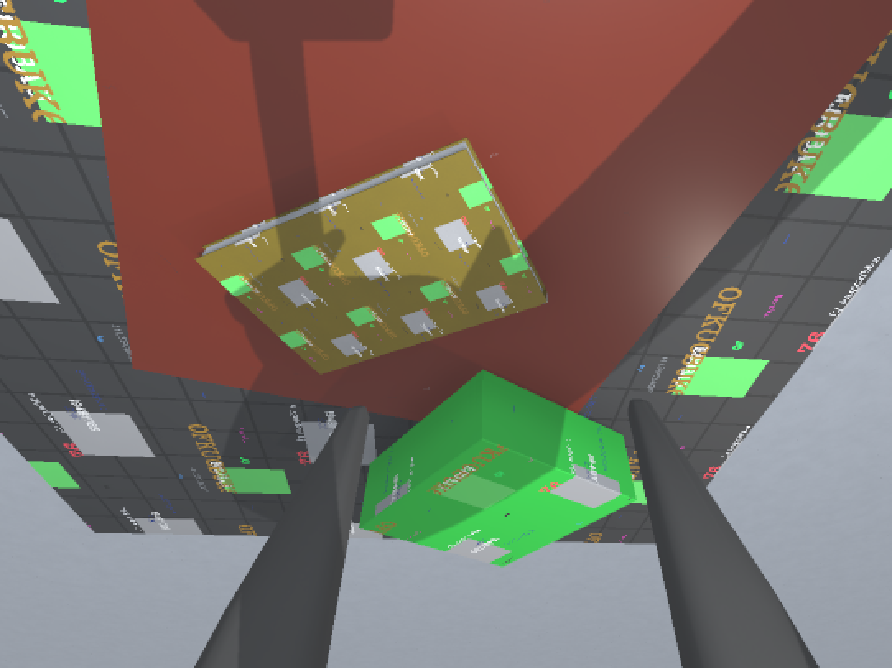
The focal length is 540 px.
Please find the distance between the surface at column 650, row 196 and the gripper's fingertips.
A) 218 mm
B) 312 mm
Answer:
A) 218 mm
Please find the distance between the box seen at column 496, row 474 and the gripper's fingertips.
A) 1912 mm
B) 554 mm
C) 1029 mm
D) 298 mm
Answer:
D) 298 mm
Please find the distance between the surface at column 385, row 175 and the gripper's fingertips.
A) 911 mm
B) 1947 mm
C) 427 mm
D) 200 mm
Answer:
D) 200 mm
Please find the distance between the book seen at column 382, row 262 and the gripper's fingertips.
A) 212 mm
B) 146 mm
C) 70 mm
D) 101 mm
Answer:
A) 212 mm
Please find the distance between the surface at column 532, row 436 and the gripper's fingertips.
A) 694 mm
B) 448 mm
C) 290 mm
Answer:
C) 290 mm
